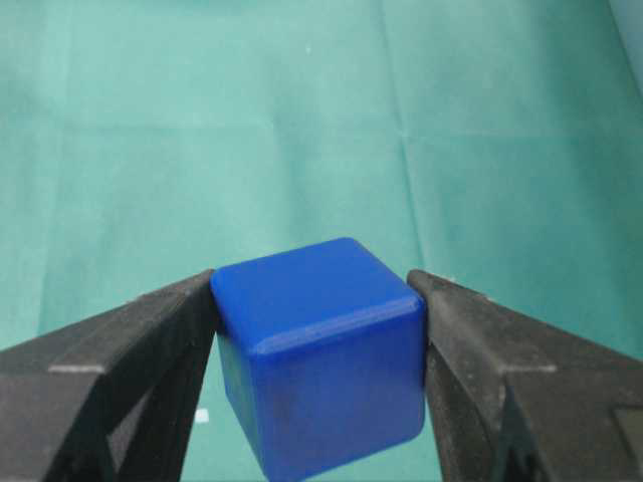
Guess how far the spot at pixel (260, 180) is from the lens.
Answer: 17.0 in
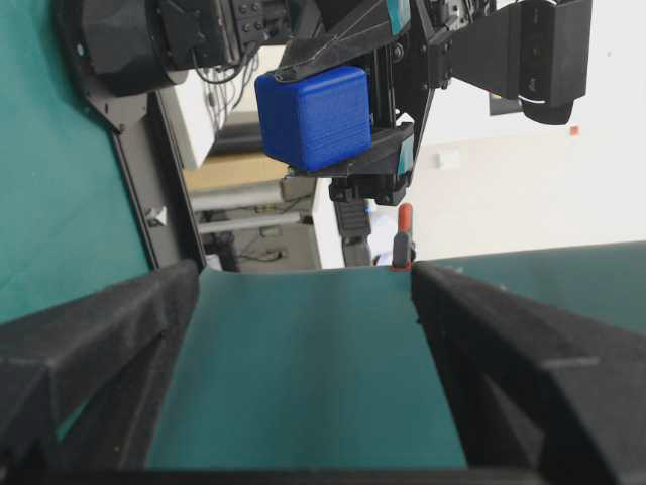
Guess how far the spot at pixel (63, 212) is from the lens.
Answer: 24.9 in
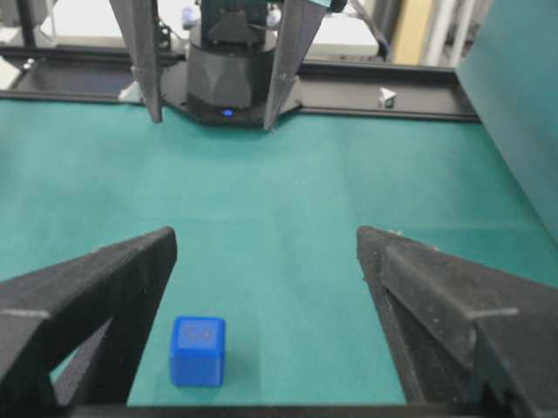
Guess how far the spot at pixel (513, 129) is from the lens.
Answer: 27.8 in
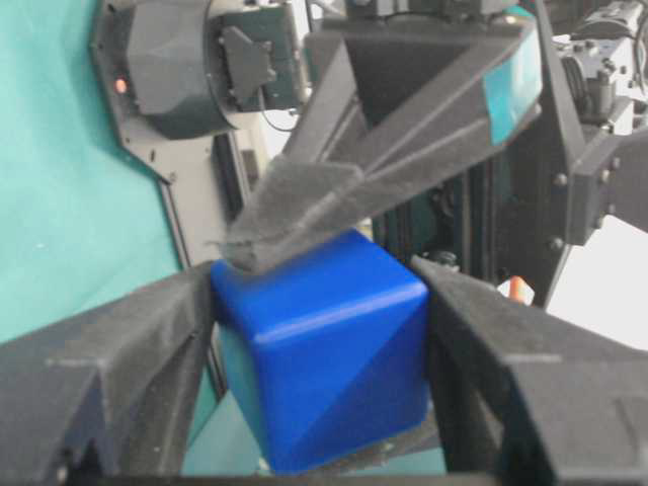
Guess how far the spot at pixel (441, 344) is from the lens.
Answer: 5.2 in
